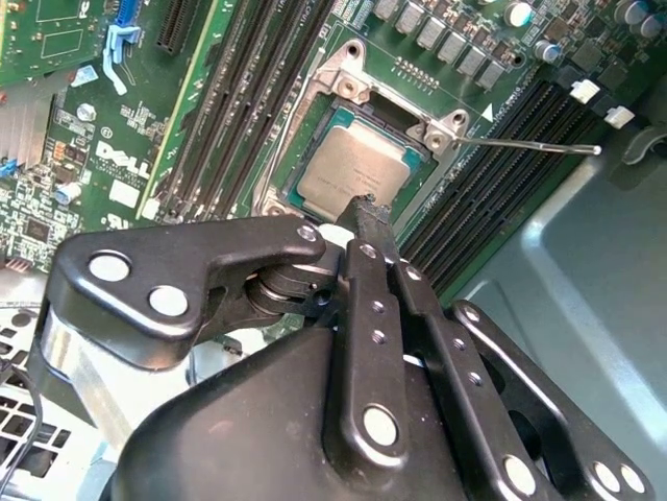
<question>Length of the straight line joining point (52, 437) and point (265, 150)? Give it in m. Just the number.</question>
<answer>0.205</answer>
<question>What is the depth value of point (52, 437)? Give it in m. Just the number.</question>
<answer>0.234</answer>
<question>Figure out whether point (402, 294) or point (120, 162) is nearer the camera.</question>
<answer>point (402, 294)</answer>
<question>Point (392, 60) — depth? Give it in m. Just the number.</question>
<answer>0.173</answer>
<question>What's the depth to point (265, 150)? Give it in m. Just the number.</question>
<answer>0.195</answer>
